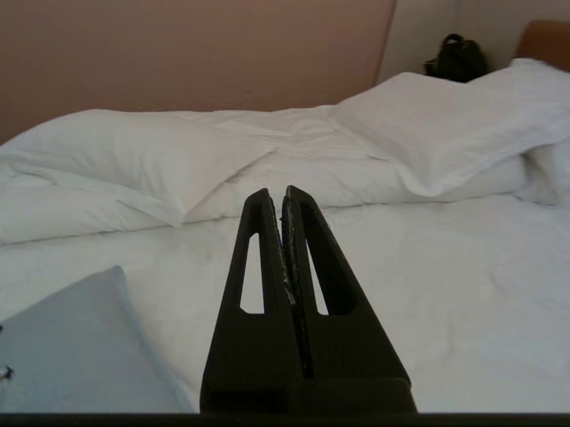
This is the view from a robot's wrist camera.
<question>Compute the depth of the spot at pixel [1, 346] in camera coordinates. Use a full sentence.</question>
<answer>The spot at pixel [1, 346] has a depth from the camera of 47.6 cm.</answer>
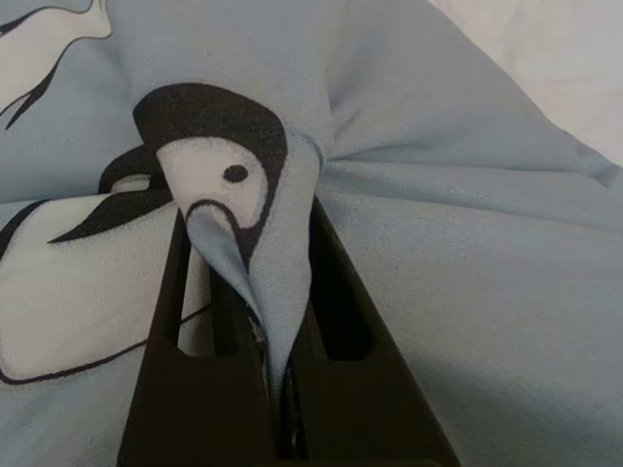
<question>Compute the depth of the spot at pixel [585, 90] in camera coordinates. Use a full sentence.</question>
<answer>The spot at pixel [585, 90] has a depth from the camera of 61.1 cm.</answer>
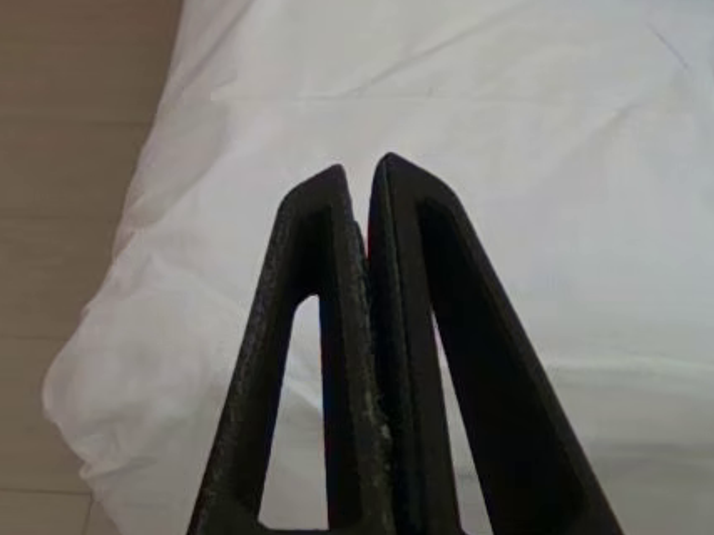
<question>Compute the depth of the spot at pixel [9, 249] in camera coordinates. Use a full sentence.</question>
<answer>The spot at pixel [9, 249] has a depth from the camera of 129.0 cm.</answer>
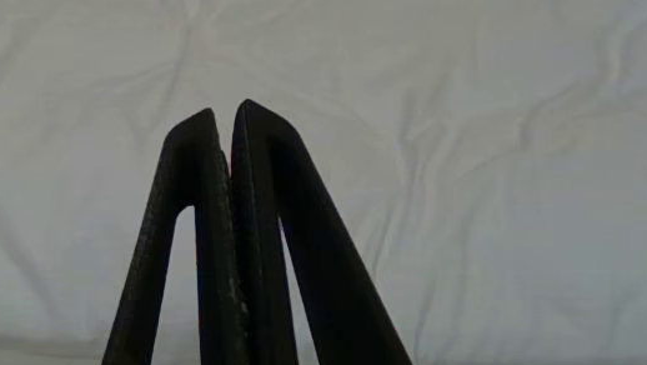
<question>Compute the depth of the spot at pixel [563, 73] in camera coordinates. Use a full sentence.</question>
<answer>The spot at pixel [563, 73] has a depth from the camera of 58.0 cm.</answer>
